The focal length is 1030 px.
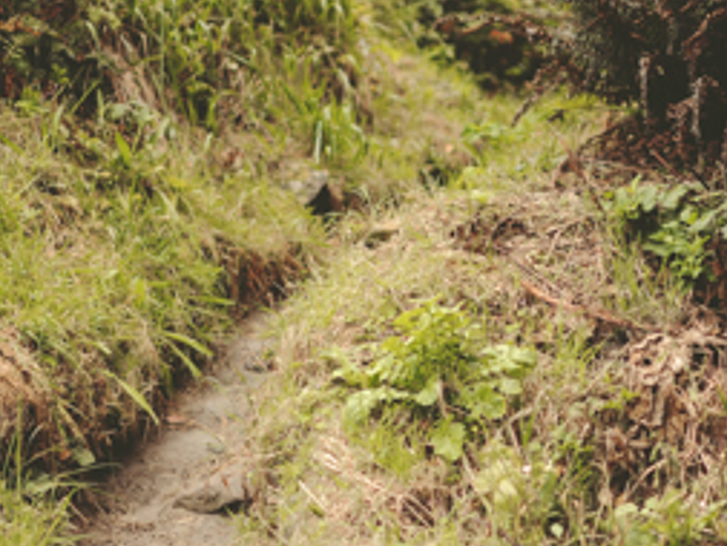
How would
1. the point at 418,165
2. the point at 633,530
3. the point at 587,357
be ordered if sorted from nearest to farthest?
the point at 633,530 < the point at 587,357 < the point at 418,165

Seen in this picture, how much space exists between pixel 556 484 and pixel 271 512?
2.99ft

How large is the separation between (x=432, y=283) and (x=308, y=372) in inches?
21.1

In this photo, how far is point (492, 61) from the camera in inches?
277

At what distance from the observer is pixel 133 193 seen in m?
4.36

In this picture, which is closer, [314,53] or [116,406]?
[116,406]

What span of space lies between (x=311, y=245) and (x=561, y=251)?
1.44 m

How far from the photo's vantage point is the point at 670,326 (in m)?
3.17

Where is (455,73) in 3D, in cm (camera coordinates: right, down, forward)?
(61, -130, 660)

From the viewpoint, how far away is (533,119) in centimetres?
532

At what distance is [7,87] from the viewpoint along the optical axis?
4.32 metres

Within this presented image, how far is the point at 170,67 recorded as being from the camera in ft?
16.2

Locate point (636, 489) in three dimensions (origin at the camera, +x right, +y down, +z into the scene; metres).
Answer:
(0.76, 0.60, 2.84)

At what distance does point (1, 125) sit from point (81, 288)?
0.85 metres

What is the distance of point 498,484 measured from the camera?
9.28 ft

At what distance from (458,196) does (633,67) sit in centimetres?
90

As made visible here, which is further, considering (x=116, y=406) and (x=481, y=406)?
(x=116, y=406)

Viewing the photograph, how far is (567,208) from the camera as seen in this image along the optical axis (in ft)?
12.4

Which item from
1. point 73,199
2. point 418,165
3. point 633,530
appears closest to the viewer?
point 633,530

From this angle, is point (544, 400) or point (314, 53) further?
point (314, 53)

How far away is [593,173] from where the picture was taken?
3919mm

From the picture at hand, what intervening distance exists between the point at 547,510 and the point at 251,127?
300cm

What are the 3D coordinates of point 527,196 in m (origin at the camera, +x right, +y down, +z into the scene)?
(0.65, -0.30, 3.98)
